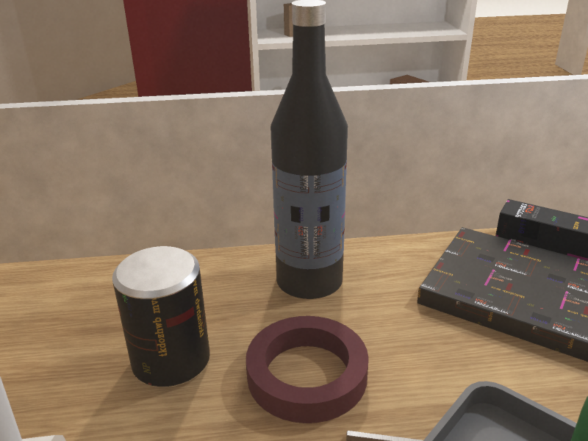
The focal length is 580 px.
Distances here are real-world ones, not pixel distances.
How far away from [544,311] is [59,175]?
2.264ft

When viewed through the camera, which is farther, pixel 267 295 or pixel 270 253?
pixel 270 253

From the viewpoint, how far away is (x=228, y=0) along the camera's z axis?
2009mm

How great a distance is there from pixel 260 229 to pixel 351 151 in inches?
7.81

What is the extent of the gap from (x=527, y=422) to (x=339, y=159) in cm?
28.5

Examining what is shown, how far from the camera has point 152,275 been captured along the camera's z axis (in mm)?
493

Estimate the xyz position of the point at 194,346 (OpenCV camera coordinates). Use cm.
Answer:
(-8.9, 11.2, 52.0)

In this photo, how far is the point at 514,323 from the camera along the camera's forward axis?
573mm

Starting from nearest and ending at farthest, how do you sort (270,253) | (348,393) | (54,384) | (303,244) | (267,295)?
(348,393) < (54,384) < (303,244) < (267,295) < (270,253)

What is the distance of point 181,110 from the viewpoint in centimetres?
84.8

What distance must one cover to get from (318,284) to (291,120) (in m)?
0.186

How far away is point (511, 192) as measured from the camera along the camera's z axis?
3.219 feet

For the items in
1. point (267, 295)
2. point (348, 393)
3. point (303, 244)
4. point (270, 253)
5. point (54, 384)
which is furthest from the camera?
point (270, 253)

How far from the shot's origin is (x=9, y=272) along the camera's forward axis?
690 millimetres

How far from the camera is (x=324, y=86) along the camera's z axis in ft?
1.775

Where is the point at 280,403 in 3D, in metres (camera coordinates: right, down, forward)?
(-0.011, 0.153, 0.489)

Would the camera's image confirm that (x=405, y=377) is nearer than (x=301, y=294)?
Yes

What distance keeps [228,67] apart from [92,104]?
53.41 inches

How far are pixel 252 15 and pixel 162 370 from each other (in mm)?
1242

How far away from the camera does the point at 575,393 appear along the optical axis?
1.697 feet

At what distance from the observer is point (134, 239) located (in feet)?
3.114

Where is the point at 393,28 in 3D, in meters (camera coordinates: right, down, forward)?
(0.295, -0.570, 1.732)
